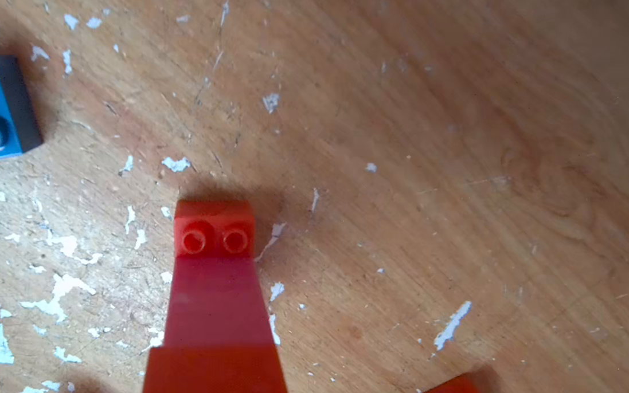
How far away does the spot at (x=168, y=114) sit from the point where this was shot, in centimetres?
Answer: Approximately 14.8cm.
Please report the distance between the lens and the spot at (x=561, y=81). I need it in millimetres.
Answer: Approximately 190mm.
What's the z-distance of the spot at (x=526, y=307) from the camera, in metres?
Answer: Approximately 0.221m.
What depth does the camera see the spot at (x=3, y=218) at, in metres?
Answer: Approximately 0.138m.
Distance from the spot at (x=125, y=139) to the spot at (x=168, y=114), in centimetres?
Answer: Approximately 2.0cm.
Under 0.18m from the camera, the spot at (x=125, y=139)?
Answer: Yep.
